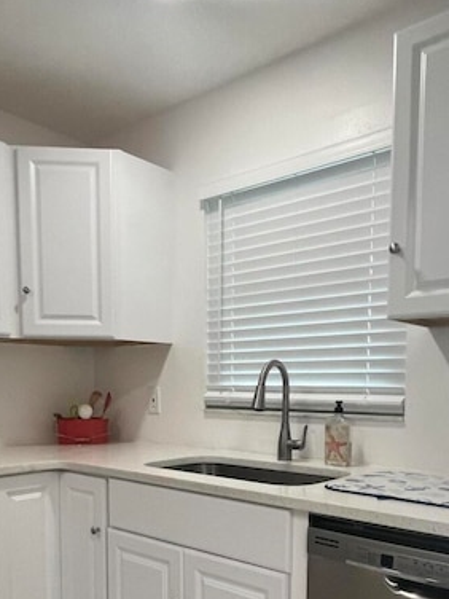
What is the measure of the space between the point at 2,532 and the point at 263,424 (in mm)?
1071

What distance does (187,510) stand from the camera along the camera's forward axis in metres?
1.61

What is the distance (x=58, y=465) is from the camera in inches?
80.0

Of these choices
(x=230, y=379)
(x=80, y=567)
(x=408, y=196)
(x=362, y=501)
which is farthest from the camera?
(x=230, y=379)

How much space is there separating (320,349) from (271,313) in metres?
0.29

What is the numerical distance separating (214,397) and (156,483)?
0.77 metres

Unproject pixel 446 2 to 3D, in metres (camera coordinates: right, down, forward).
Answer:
(0.67, -0.84, 2.00)

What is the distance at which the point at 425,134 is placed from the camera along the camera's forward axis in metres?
1.62

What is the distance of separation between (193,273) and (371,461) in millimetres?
1187

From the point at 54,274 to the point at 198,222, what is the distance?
26.2 inches

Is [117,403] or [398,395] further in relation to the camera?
[117,403]

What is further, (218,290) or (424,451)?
(218,290)

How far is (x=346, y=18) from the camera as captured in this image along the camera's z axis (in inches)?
85.8

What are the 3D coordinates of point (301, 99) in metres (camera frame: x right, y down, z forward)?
(0.28, -0.68, 2.34)

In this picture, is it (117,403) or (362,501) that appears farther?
(117,403)

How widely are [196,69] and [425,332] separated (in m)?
1.38

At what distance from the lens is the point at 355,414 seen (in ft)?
6.42

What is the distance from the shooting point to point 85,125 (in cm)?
301

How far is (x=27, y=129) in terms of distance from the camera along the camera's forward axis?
9.64 ft

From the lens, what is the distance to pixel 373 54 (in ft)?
7.08

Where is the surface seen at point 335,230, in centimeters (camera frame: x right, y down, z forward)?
(40, -21, 220)

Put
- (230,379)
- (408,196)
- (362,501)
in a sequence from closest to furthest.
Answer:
1. (362,501)
2. (408,196)
3. (230,379)

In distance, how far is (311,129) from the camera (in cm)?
229
